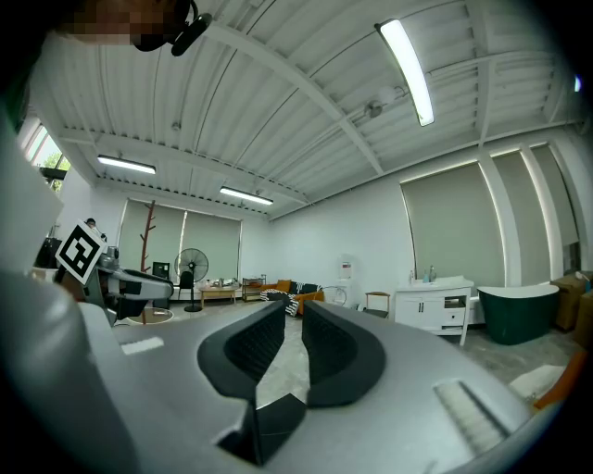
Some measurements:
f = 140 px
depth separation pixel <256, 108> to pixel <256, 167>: 3.5 feet
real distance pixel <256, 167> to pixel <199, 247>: 8.9 feet
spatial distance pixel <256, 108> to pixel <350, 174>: 6.7 feet
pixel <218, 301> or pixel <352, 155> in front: Pixel <352, 155>
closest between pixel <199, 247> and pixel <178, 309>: Pixel <178, 309>
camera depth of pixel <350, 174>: 8.4 feet
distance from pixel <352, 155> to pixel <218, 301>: 14.9 feet
